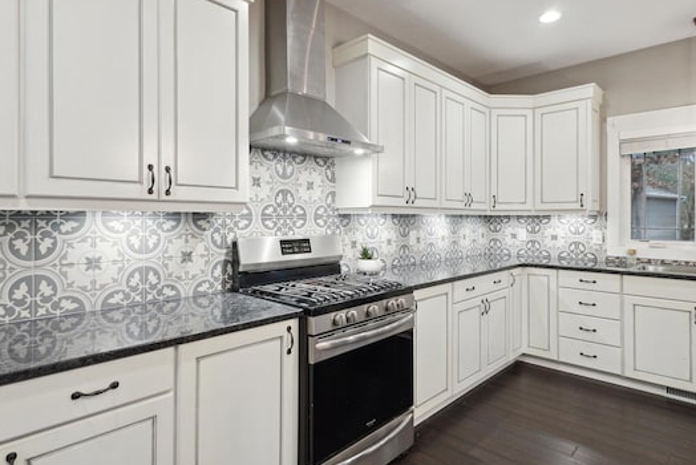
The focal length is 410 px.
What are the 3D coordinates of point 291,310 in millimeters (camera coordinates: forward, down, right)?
(1814, 338, -246)

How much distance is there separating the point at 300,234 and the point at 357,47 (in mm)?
1269

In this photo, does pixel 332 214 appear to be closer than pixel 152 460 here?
No

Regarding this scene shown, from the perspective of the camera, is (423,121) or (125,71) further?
(423,121)

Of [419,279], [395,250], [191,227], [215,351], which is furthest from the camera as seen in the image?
[395,250]

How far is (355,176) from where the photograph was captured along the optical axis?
8.96 feet

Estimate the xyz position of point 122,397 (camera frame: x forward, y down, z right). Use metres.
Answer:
(1.34, 0.52, -0.72)

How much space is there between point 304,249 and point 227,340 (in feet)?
3.35

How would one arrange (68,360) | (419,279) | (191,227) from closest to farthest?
(68,360), (191,227), (419,279)

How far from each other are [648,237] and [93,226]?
4.17 metres

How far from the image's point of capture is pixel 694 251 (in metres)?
3.32

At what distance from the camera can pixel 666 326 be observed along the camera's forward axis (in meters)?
2.96

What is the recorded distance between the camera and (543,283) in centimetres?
356

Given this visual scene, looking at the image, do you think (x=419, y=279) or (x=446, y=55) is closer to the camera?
(x=419, y=279)

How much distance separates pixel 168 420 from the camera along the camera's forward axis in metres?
1.44

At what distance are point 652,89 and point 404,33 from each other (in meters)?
2.20

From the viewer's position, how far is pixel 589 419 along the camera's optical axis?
106 inches

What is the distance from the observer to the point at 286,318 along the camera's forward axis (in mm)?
1763

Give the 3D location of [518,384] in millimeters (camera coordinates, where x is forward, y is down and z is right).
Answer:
(3296, 1216, 1369)

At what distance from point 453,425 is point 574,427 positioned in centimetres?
76

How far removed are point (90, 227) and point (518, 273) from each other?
3216 mm

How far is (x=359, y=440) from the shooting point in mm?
2034

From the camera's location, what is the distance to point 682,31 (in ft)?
10.3
